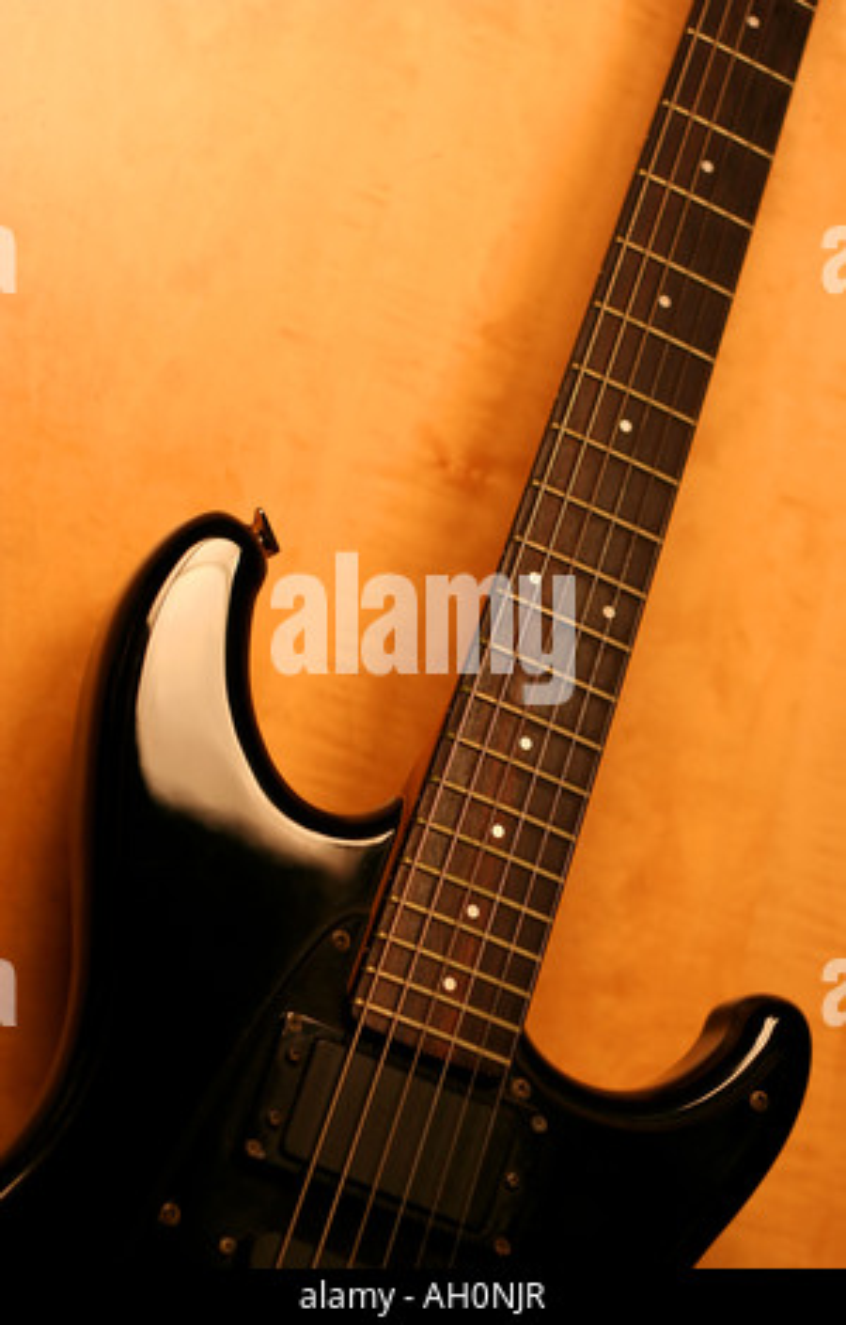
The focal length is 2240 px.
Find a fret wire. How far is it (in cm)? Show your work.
Position in the image: (449, 965)
Endpoints: (376, 934), (525, 990)
Size in pixels = sqrt((525 - 376)^2 + (990 - 934)^2) = 159 px
Actual size: about 5.5 cm
Distance from the camera = focal length * actual size / size in pixels = 2240 * 5.5 / 159 = 77.5 cm
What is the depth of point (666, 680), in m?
0.92
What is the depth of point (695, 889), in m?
0.91
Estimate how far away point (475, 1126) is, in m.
0.75
